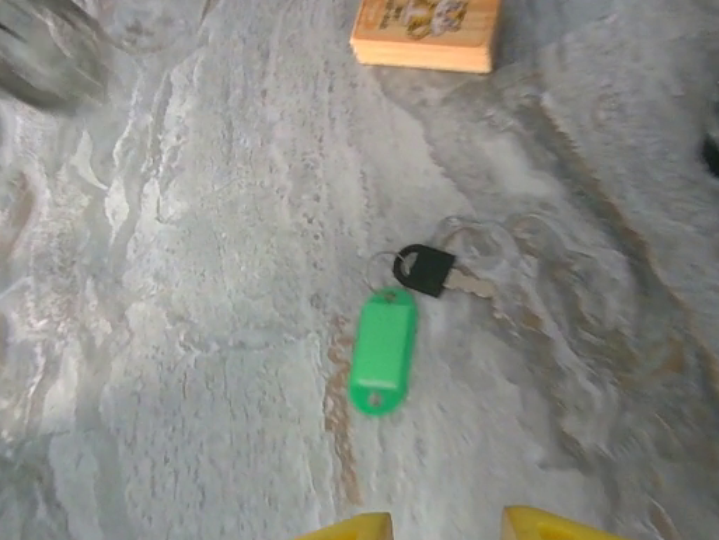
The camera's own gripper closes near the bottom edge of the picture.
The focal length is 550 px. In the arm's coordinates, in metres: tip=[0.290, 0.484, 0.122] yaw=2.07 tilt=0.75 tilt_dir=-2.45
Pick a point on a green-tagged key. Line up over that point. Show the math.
Green-tagged key: pixel (381, 354)
Where the gripper would land: (500, 515)
Error right in the picture ≈ -0.040 m
Error up in the picture ≈ 0.057 m
Picture right, in the arm's axes = (cos(yaw), sin(yaw)) = (cos(2.07), sin(2.07)) = (-0.479, 0.878)
Picture up, in the arm's axes = (-sin(yaw), cos(yaw)) = (-0.878, -0.479)
Move = error right · picture right + error up · picture up = -0.040 · (-0.479, 0.878) + 0.057 · (-0.878, -0.479) = (-0.031, -0.062) m
Target = tip + move = (0.290, 0.484) + (-0.031, -0.062) = (0.259, 0.422) m
Length of the move = √((-0.031)² + (-0.062)²) = 0.069 m
Lined up before moving (within 0.02 m)? 0.069 ≥ 0.02, so no
